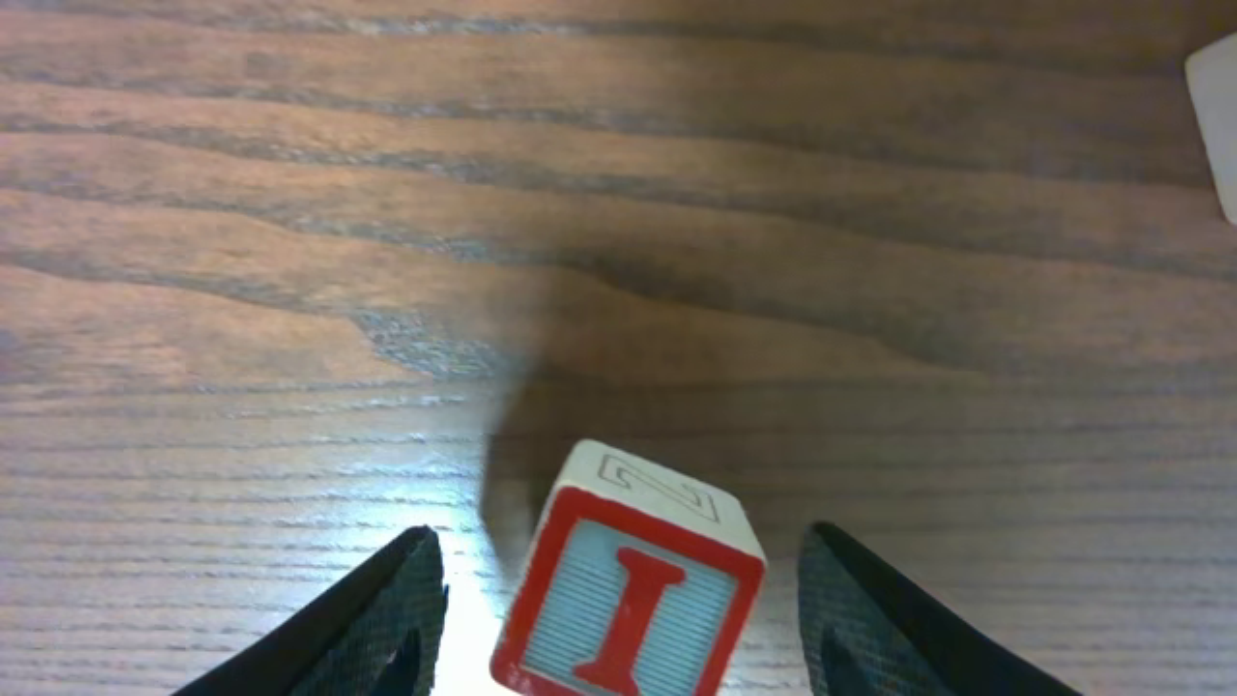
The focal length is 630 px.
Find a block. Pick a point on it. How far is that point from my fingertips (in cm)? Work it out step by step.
Where the fingertips would meet: pixel (611, 575), depth: about 9.5 cm
Block: pixel (632, 602), depth: about 8.2 cm
Ahead = object depth - fingertip depth = 8.2 - 9.5 = -1.3 cm
Right of the fingertips: about 0.3 cm
Down from the fingertips: about -0.1 cm
Total distance = sqrt(ahead^2 + right^2 + down^2) = sqrt((-1.3)^2 + 0.3^2 + (-0.1)^2) = 1.3 cm
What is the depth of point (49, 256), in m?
0.117
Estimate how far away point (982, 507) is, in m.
0.109
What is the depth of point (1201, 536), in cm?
10.7
